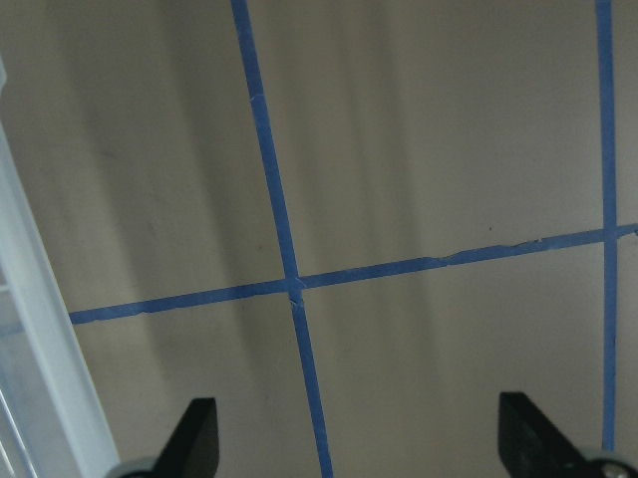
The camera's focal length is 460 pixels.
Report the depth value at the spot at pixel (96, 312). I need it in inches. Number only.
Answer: 13.6
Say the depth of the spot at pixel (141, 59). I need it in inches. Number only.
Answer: 11.8
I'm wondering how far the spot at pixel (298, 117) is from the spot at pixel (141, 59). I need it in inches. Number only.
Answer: 4.2
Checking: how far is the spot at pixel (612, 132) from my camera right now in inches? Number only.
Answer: 12.7
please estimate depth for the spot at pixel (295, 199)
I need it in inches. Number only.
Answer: 12.9
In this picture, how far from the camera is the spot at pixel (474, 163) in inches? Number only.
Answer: 12.8
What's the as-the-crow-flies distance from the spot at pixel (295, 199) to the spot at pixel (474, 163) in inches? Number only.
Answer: 5.0
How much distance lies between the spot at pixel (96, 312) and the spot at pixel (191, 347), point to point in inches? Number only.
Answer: 2.9
